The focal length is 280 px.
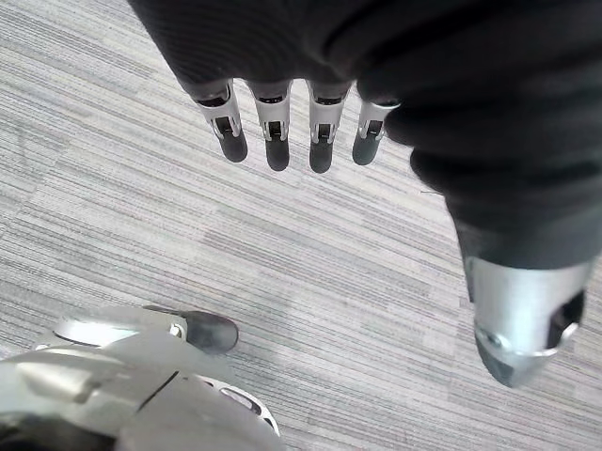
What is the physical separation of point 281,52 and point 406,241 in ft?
2.096

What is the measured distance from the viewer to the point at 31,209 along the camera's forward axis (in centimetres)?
50.3

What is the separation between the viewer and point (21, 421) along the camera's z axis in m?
0.098

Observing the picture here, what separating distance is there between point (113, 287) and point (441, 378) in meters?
0.656

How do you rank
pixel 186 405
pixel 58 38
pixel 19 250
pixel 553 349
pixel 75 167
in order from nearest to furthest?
1. pixel 553 349
2. pixel 186 405
3. pixel 19 250
4. pixel 75 167
5. pixel 58 38

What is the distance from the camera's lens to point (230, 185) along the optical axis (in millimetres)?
597

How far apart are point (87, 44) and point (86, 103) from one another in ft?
0.473

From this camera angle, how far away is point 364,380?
1.863 feet

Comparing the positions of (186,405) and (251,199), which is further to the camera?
(251,199)

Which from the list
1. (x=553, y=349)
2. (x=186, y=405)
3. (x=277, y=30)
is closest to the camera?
(x=277, y=30)

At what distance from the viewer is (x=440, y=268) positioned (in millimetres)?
671

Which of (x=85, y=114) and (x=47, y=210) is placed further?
(x=85, y=114)

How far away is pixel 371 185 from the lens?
67.9 cm

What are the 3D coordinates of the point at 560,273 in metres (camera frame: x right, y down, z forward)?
(0.067, 0.011, 0.078)

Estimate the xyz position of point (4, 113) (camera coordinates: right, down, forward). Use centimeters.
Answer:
(-57.3, -22.7, 52.9)

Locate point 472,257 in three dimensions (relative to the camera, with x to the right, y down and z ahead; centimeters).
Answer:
(4.4, 0.6, 8.0)

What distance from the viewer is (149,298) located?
511 mm

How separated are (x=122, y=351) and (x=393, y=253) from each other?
0.570 m

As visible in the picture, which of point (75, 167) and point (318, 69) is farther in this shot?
point (75, 167)

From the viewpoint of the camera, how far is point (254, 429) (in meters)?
0.134

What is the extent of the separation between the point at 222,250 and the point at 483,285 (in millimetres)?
528

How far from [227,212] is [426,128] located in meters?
0.553

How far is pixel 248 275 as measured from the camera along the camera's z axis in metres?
0.562
